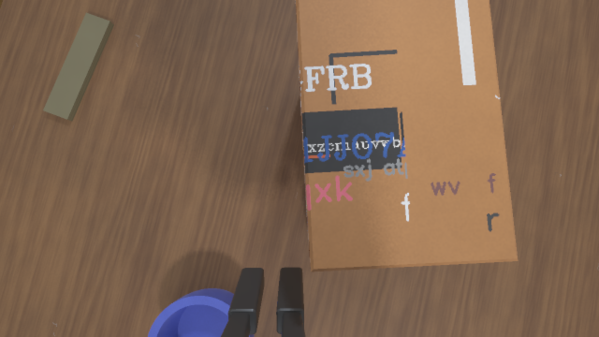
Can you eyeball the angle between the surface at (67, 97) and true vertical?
90°
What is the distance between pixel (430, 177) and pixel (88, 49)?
22.4 cm
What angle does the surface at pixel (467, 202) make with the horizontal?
0°
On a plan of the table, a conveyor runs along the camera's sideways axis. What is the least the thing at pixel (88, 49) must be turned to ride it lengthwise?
70°
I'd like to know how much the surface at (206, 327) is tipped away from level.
0°
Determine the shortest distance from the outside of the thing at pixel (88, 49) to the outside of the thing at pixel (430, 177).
12.7 cm
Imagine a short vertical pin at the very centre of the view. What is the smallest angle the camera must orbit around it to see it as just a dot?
5°
